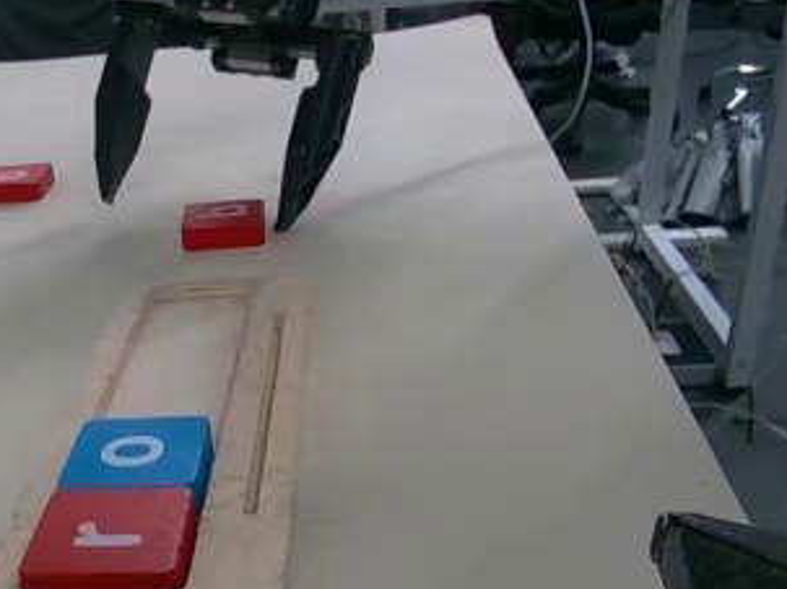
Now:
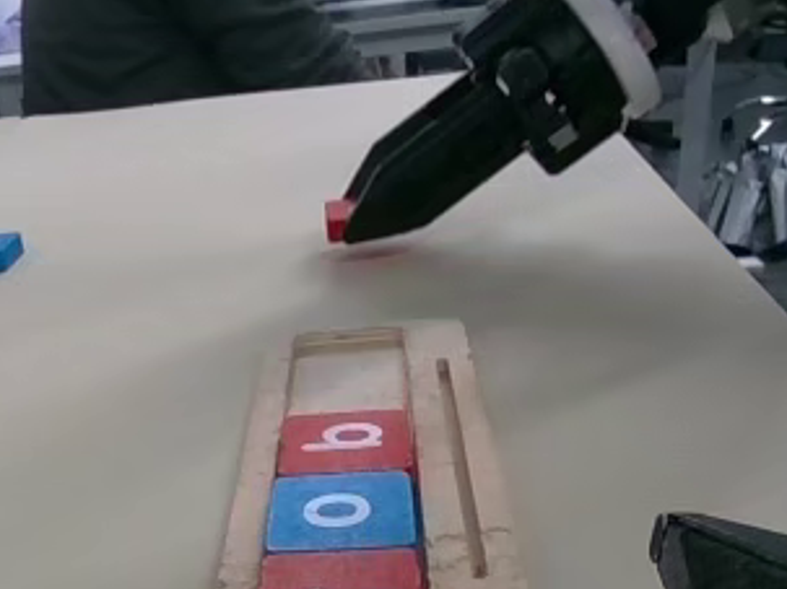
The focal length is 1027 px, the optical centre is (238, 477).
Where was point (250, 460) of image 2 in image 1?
[75, 404]
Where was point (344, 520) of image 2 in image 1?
[136, 460]
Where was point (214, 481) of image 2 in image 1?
[43, 423]
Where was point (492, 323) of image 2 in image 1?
[344, 282]
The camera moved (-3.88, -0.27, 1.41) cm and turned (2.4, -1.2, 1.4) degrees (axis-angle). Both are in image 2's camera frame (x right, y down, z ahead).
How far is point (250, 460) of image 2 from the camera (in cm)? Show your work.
In image 1: (75, 404)
Lens distortion: small
With the camera's turn undone = (75, 404) rotated by (-2.4, 1.2, -1.4) degrees = (96, 451)
Parallax in x = 96 - 250 = -154 px
Pixels from centre = 96 - 238 = -142 px
Depth = (focal length * move right - pixels from centre * move ahead) / parallax = (1027 * (-3.88) - (-142) * 1.41) / (-154) = (-3984.76 - (-200.22)) / (-154) = -3784.54 / (-154) = 24.6 cm
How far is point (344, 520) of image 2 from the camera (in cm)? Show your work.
In image 1: (136, 460)
Lens distortion: small
With the camera's turn undone = (136, 460) rotated by (-2.4, 1.2, -1.4) degrees = (158, 505)
Parallax in x = 158 - 344 = -186 px
Pixels from centre = 158 - 238 = -80 px
Depth = (focal length * move right - pixels from centre * move ahead) / parallax = (1027 * (-3.88) - (-80) * 1.41) / (-186) = (-3984.76 - (-112.8)) / (-186) = -3871.96 / (-186) = 20.8 cm
